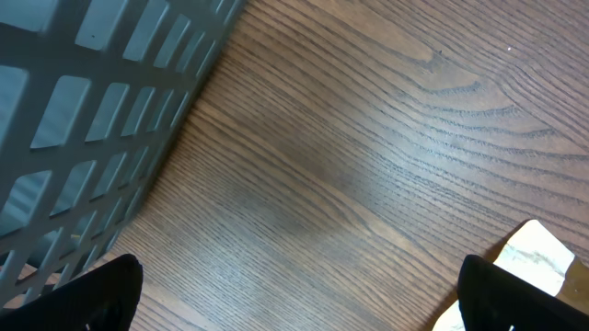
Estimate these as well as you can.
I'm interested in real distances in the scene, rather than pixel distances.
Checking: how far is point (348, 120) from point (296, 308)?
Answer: 162 millimetres
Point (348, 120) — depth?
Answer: 227 millimetres
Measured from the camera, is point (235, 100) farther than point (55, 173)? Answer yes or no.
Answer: Yes
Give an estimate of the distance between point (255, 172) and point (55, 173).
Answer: 144 millimetres
